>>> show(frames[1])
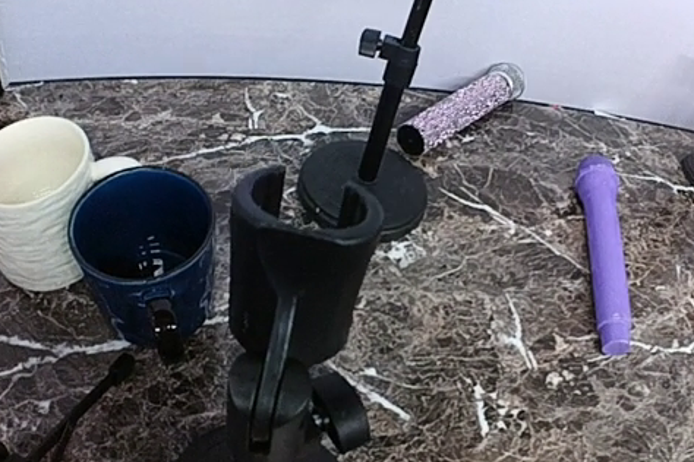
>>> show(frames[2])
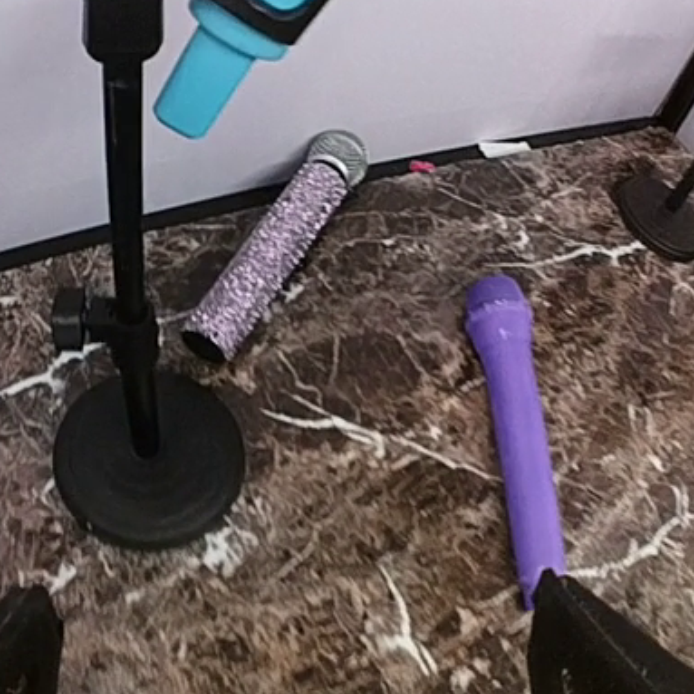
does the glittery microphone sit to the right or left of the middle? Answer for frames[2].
left
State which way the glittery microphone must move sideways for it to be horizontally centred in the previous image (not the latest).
left
